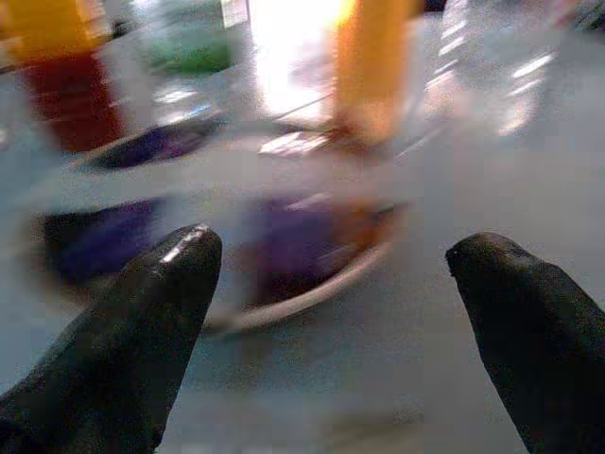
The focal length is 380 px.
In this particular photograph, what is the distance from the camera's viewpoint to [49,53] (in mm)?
224

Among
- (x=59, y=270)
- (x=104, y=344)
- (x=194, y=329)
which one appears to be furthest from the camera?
(x=59, y=270)

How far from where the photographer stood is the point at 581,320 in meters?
0.06

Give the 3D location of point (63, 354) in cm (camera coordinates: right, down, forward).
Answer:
(-3.5, 1.9, 5.7)

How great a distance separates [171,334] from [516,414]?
2.69 inches

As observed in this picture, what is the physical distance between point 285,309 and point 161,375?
1.91 inches

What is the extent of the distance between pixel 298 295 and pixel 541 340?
6.9cm

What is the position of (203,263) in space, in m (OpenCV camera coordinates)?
(-0.023, 0.009, 0.088)

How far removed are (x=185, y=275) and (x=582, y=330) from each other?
0.232ft

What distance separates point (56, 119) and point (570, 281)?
276 mm

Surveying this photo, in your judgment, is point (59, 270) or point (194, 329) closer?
point (194, 329)

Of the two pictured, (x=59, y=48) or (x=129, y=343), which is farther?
(x=59, y=48)

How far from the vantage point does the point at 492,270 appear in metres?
0.08

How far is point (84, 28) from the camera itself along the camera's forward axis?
0.23 meters

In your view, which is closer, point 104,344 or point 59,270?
point 104,344

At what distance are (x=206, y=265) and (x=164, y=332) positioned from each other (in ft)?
0.08

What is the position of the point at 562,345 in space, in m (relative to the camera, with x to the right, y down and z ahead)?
(0.042, 0.020, 0.062)

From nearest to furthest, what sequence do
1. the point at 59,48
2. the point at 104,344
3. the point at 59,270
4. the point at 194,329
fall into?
1. the point at 104,344
2. the point at 194,329
3. the point at 59,270
4. the point at 59,48

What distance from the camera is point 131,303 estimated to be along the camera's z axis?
0.208ft

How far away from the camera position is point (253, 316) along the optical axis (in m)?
0.11

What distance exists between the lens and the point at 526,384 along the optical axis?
72 mm

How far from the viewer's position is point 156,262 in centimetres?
7.4

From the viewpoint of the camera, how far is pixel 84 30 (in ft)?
0.74
